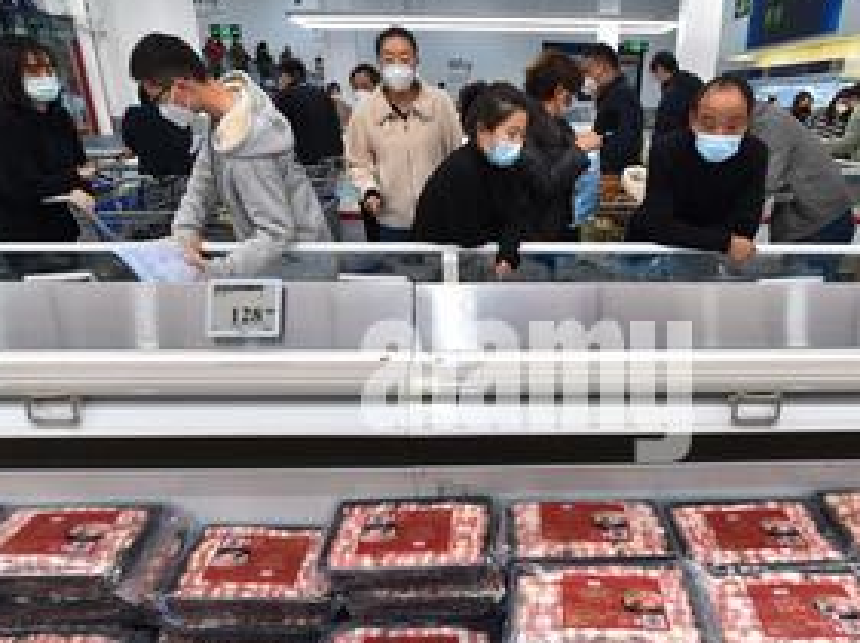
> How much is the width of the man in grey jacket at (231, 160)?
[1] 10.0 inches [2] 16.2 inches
2
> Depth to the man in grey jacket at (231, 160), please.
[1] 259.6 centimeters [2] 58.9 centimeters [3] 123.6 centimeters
1
